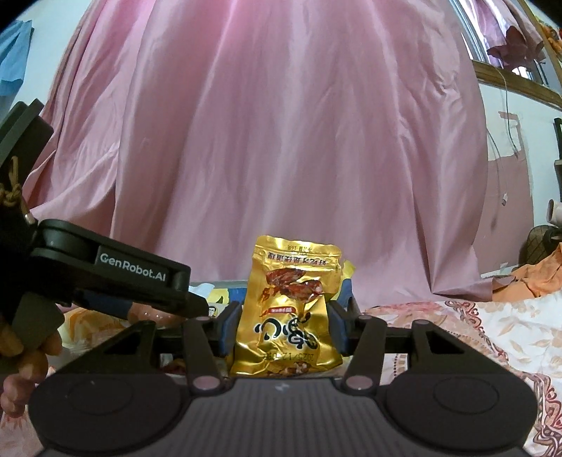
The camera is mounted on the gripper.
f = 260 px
Input: What is the direct line distance between the gold bag at pixel column 292, row 312 and the spot at column 247, row 193 (inches)? Answer in a sentence.
Output: The vector from the gold bag at pixel column 292, row 312 to the spot at column 247, row 193 has a length of 12.7 inches.
Input: Give me the range from the camera to the gold bag at pixel column 292, row 312. Measure in inches. Answer in a sentence.
Output: The distance from the camera to the gold bag at pixel column 292, row 312 is 5.3 inches.
Input: Is it the spot at column 84, row 256 or the spot at column 295, row 148 that's farther from the camera? Answer in a sentence.
Output: Between the spot at column 295, row 148 and the spot at column 84, row 256, the one that lies farther from the camera is the spot at column 295, row 148.
